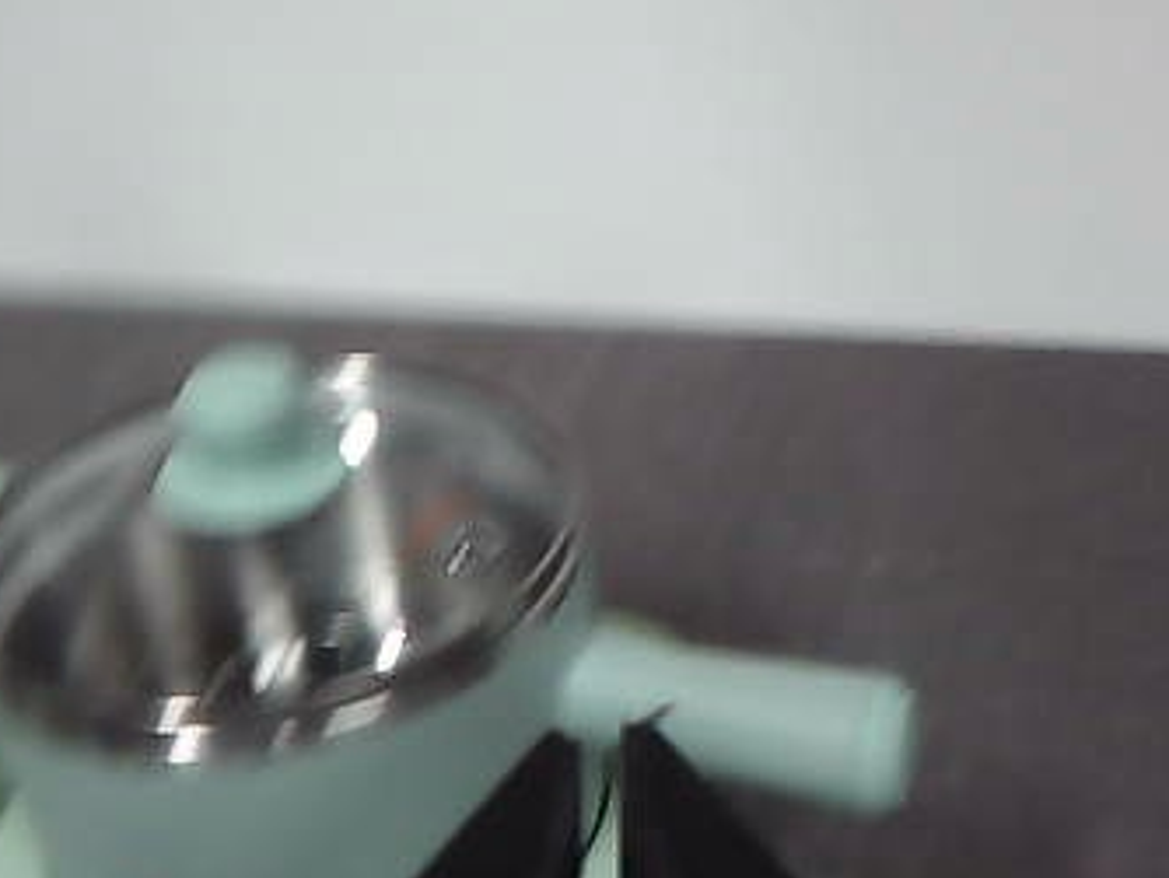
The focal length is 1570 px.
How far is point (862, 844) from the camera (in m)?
0.484
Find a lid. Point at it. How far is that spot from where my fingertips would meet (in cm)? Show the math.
Where the fingertips would meet: pixel (603, 782), depth: about 12.3 cm
Lid: pixel (288, 557), depth: about 40.8 cm
Ahead = object depth - fingertip depth = 40.8 - 12.3 = 28.5 cm
Right of the fingertips: about -7.9 cm
Down from the fingertips: about 1.0 cm
Total distance = sqrt(ahead^2 + right^2 + down^2) = sqrt(28.5^2 + (-7.9)^2 + 1.0^2) = 29.6 cm
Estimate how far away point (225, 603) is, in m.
0.420
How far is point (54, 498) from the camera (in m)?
0.424
